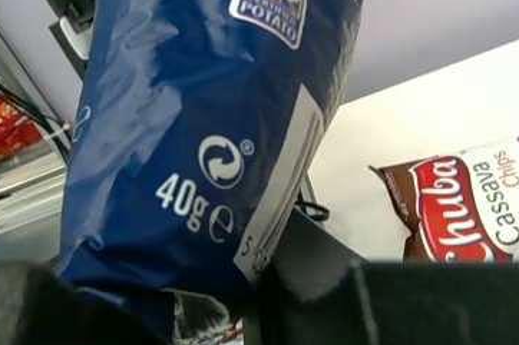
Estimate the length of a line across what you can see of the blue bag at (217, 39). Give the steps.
True span ~ 4.6 cm
Opposite edges: (95, 22), (350, 59)
Apparent span = sqrt((350 - 95)**2 + (59 - 22)**2) = 258 px
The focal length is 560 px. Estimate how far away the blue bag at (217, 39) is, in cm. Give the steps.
Distance = focal length * true span / apparent span = 560 * 4.6 / 258 = 10.0 cm
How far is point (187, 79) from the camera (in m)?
0.08
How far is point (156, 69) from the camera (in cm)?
8.4
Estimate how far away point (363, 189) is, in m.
0.64
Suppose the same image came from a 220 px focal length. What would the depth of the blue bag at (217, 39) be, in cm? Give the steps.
Distance = focal length * true span / apparent span = 220 * 4.6 / 258 = 3.9 cm
